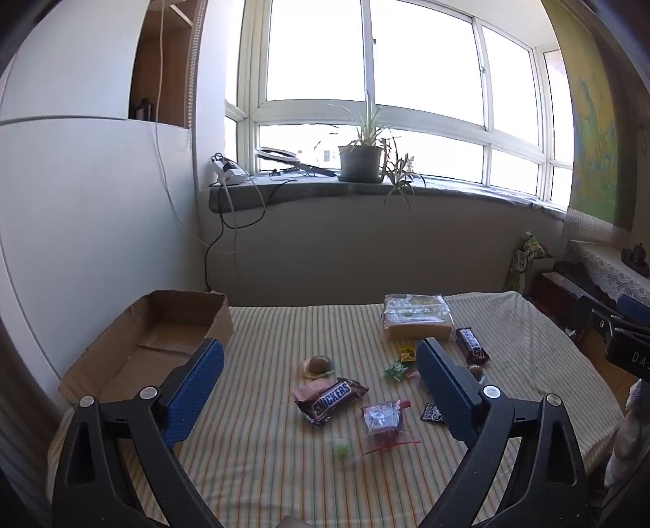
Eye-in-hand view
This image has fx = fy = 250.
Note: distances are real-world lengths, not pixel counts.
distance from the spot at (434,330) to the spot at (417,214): 0.487 m.
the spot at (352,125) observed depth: 1.302 m.
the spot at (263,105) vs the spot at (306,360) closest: The spot at (306,360).
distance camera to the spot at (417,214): 0.729 m.
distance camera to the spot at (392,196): 0.706 m.
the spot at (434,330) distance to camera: 0.343 m.
